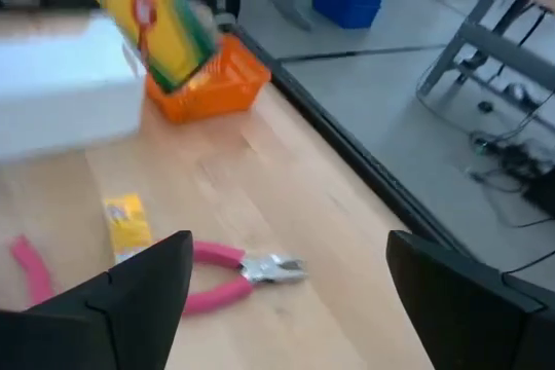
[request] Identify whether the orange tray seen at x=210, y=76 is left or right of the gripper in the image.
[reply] Left
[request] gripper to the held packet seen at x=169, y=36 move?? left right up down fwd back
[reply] Left: 10 cm; up: 8 cm; forward: 27 cm
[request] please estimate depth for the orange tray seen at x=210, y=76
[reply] Roughly 50 cm
